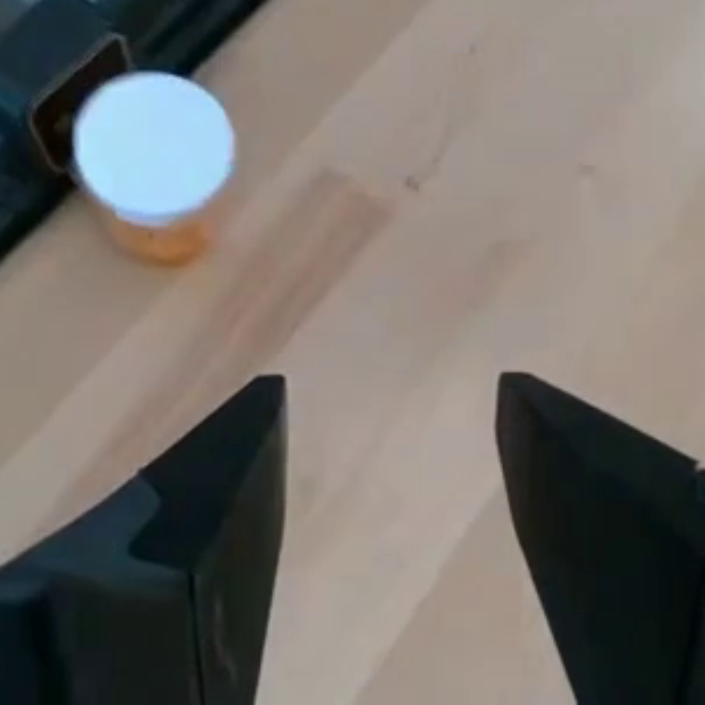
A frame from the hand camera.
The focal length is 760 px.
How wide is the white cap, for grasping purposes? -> Something like 4.7 cm.
